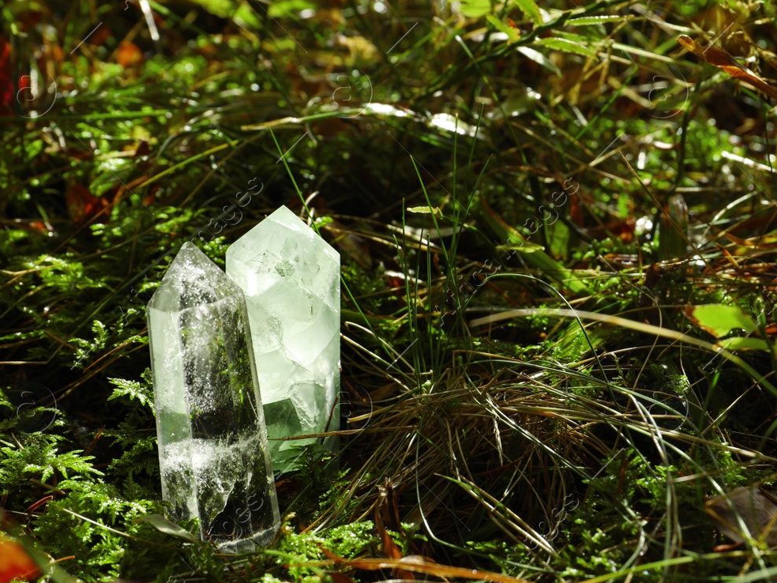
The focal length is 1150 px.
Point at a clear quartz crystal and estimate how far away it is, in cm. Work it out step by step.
Location: (210, 406)
Edges: (185, 245), (232, 551)
Size in pixels = √((232 − 185)² + (551 − 245)²) = 310 px
Physical size ≈ 7.9 cm
Depth = focal length × physical size ÷ size in pixels = 1150 × 7.9 ÷ 310 = 29.3 cm
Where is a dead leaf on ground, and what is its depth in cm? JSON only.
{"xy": [763, 517], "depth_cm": 29.8}
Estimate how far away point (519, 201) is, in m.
0.434
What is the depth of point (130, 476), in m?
0.319
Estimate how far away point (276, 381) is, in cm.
32.4
